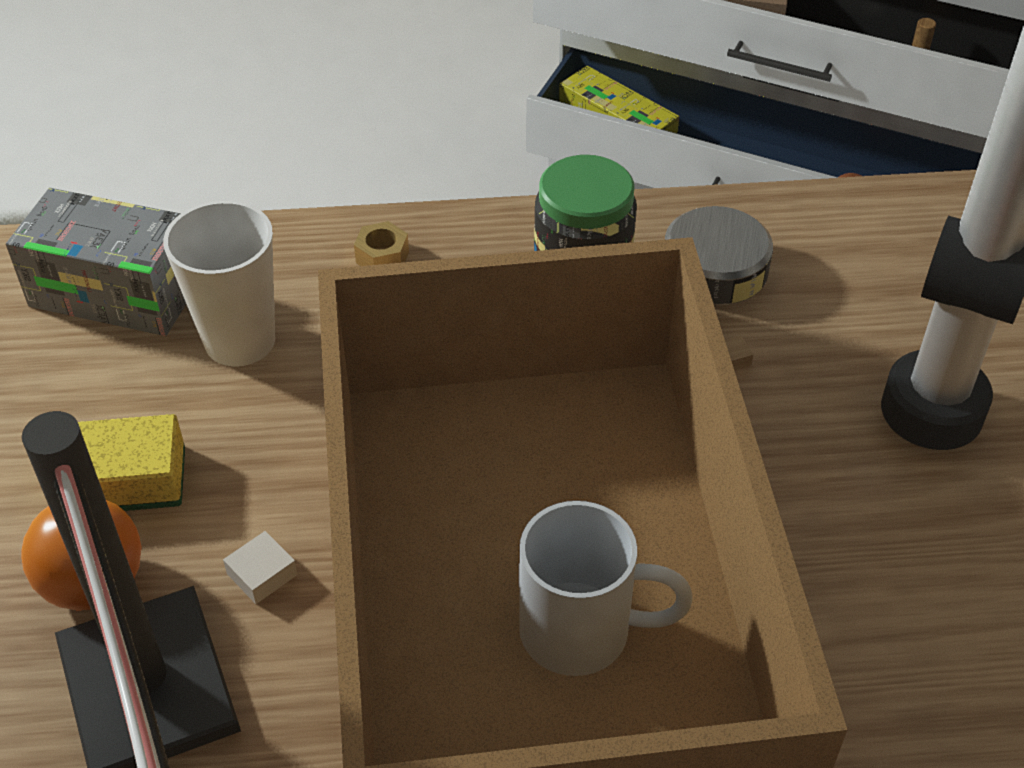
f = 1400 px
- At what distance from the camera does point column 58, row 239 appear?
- Approximately 105.2 cm.
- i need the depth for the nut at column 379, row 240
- Approximately 114.0 cm.
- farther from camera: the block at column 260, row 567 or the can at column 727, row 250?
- The can.
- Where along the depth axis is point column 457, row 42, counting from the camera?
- Approximately 276.7 cm.
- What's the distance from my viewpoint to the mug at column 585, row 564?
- Approximately 90.3 cm.
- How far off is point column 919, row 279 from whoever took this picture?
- Approximately 112.0 cm.
